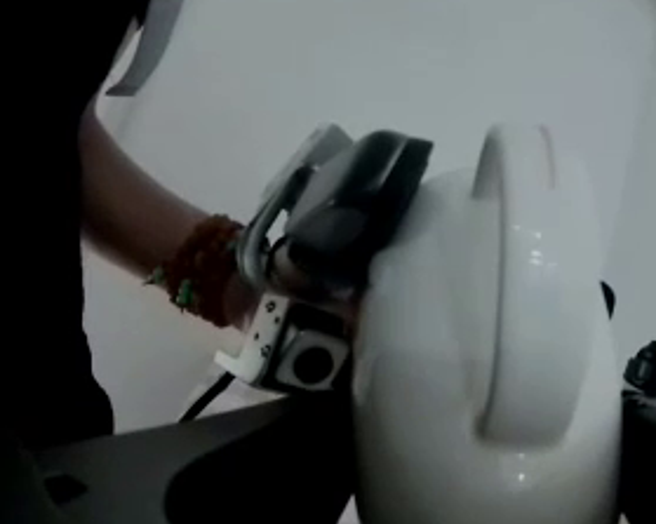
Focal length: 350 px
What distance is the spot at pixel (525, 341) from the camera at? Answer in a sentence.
In camera coordinates, the spot at pixel (525, 341) has a depth of 5.4 cm.
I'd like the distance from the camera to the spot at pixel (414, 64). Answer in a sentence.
In camera coordinates, the spot at pixel (414, 64) has a depth of 55.9 cm.
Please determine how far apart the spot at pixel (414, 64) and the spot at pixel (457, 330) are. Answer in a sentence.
The spot at pixel (414, 64) and the spot at pixel (457, 330) sit about 62.2 cm from each other.
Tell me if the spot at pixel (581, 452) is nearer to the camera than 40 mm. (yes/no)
No
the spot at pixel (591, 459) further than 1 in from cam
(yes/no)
Yes
